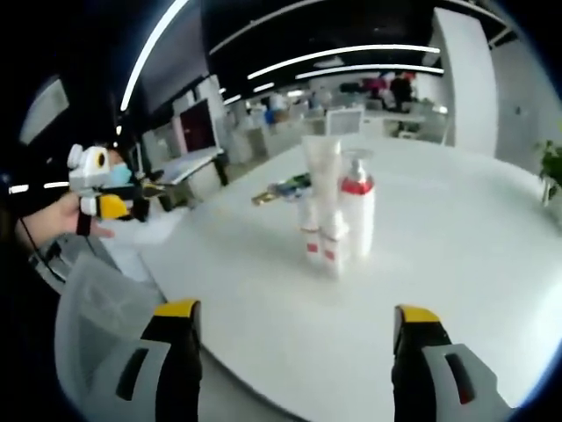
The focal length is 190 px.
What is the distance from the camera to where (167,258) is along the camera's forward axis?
385 mm

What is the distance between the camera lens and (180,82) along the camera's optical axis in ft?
1.514

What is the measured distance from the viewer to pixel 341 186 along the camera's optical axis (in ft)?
0.761

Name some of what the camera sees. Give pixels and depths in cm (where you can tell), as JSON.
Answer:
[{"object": "mesh office chair", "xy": [101, 316]}, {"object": "white table", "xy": [439, 255], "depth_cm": 23.8}, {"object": "tall white tube", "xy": [321, 176], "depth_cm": 24.9}, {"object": "red collar", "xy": [357, 186], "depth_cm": 21.6}]

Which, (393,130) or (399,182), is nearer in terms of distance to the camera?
(399,182)

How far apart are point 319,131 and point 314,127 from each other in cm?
9.3

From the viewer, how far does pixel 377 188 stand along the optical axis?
453 mm

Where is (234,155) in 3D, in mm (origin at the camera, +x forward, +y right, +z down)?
(3671, -1246, -1384)

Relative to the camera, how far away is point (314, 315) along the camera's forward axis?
8.71 inches

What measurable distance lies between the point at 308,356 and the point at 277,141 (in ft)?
10.092

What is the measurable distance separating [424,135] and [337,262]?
2.238 meters

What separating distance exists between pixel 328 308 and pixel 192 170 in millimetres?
627

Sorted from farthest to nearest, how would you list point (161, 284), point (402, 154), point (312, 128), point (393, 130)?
point (312, 128), point (393, 130), point (402, 154), point (161, 284)

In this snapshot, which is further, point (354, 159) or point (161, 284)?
point (161, 284)

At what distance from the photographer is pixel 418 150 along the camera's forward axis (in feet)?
2.179

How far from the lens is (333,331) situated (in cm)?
19.6

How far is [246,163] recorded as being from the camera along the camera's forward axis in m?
3.634

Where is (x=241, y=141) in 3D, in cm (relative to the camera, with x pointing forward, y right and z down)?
(344.5, -102.5, -160.1)
